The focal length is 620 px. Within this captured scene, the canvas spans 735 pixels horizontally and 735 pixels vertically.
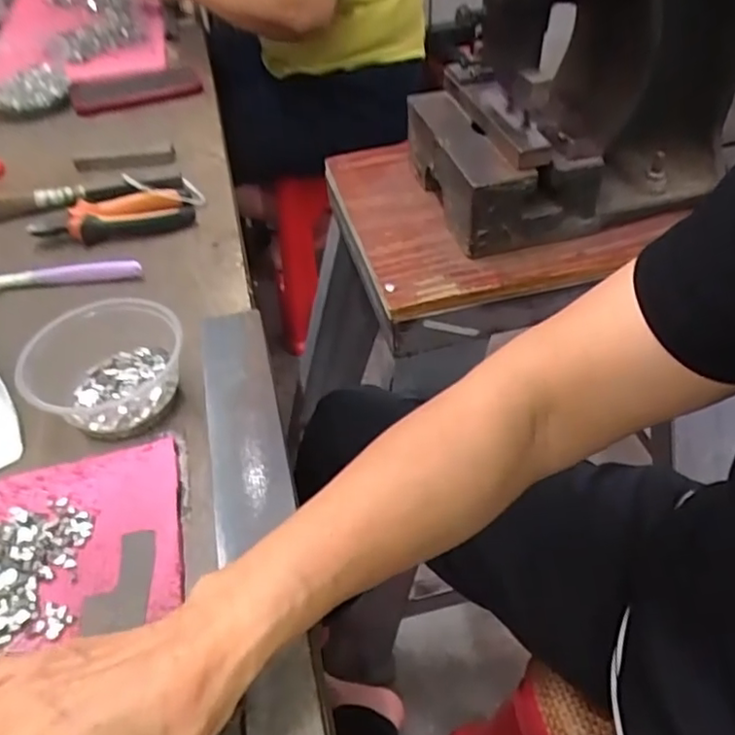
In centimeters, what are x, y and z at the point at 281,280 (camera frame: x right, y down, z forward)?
(-20.2, -20.4, 144.9)

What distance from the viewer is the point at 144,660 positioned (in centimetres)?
25.3

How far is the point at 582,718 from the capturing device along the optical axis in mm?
510

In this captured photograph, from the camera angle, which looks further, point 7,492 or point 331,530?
point 7,492

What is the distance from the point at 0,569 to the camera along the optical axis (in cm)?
34.4

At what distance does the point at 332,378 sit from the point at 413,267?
450 millimetres

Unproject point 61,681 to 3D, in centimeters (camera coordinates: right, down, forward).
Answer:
(-12.1, 12.4, 24.4)

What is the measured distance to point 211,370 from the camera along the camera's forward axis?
46.4 cm

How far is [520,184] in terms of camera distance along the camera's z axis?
1.835ft

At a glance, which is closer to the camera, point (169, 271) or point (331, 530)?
point (331, 530)

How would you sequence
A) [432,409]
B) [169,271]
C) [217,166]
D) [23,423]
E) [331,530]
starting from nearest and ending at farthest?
[331,530]
[432,409]
[23,423]
[169,271]
[217,166]

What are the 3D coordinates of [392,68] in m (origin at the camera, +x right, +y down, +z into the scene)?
(0.050, -0.598, 1.237)

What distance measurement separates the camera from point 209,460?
41.2 cm

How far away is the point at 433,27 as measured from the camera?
166.2 cm

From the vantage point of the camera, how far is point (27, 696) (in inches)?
9.45

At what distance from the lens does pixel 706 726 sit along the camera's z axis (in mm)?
311

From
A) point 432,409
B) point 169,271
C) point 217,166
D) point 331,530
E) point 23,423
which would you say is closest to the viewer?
point 331,530

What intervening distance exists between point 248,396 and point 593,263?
36.2 cm

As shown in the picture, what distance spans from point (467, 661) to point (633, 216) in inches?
27.95

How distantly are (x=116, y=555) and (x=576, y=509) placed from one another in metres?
0.343

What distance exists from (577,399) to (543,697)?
0.343m

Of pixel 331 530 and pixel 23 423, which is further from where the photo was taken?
pixel 23 423

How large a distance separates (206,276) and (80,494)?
23.2cm
